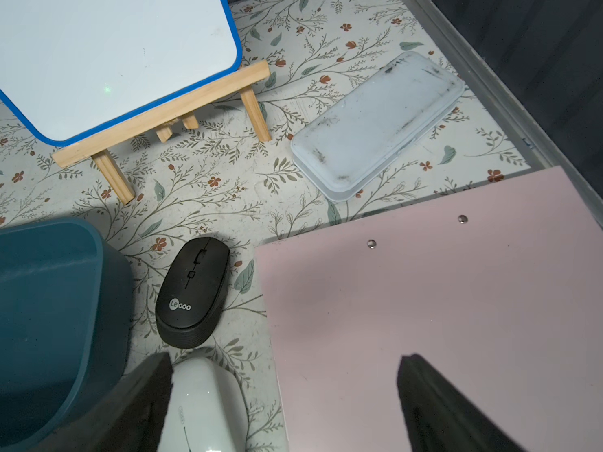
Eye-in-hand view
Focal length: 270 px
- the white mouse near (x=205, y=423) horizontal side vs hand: Left.
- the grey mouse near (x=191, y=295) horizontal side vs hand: Left.
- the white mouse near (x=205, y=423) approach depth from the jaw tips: 5.4 cm.
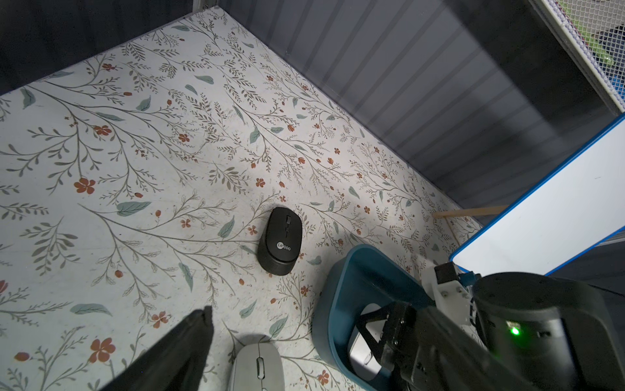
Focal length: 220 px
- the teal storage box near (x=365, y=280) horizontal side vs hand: Right.
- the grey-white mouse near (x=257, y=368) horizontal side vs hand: Left.
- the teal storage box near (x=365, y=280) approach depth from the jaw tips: 22.1 cm.
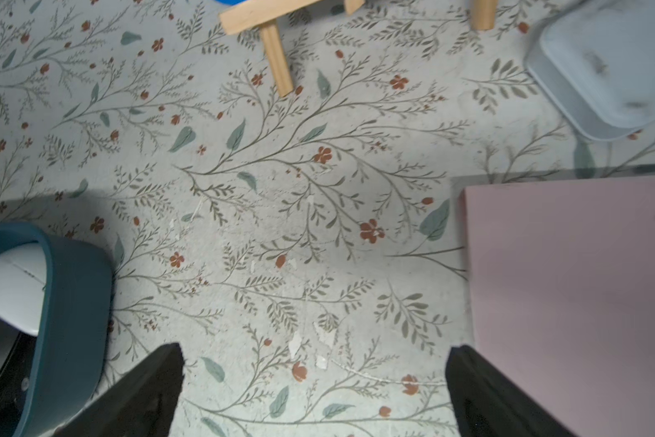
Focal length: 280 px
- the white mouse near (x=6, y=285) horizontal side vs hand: Left.
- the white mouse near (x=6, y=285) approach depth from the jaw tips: 11.1 cm.
